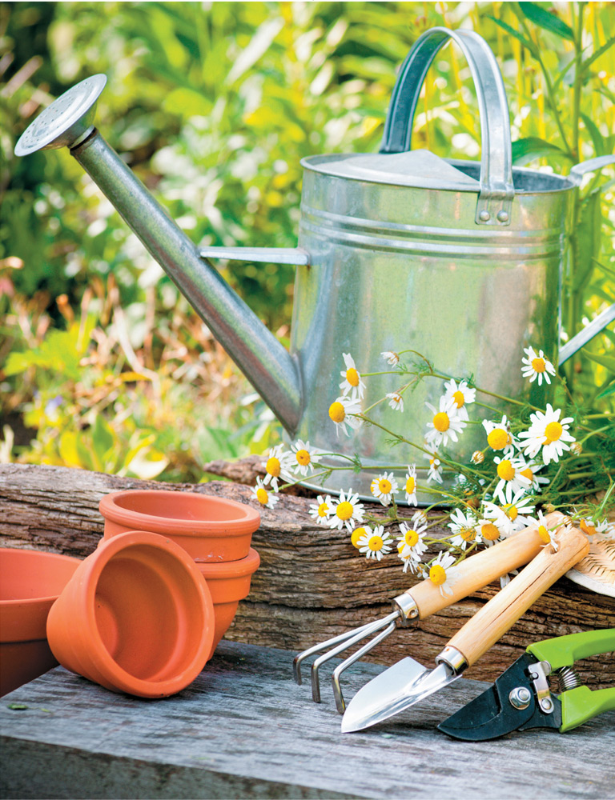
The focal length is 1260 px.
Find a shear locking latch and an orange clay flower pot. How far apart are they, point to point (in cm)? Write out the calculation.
Shear locking latch: pixel (542, 685), depth ≈ 87.5 cm
Orange clay flower pot: pixel (134, 617), depth ≈ 92.1 cm
Gap across the image ≈ 29.2 cm
Depth gap = 92.1 − 87.5 = 4.6 cm
Straight-line distance = √(gap across the image² + depth gap²) = √(29.2² + 4.6²) = 29.6 cm
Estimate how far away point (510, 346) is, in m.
1.029
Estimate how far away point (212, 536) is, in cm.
90.9
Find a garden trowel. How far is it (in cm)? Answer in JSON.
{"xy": [467, 638], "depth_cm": 85.8}
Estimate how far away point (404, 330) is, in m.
1.013
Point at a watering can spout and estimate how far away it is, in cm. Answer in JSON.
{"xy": [171, 248], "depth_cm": 101.9}
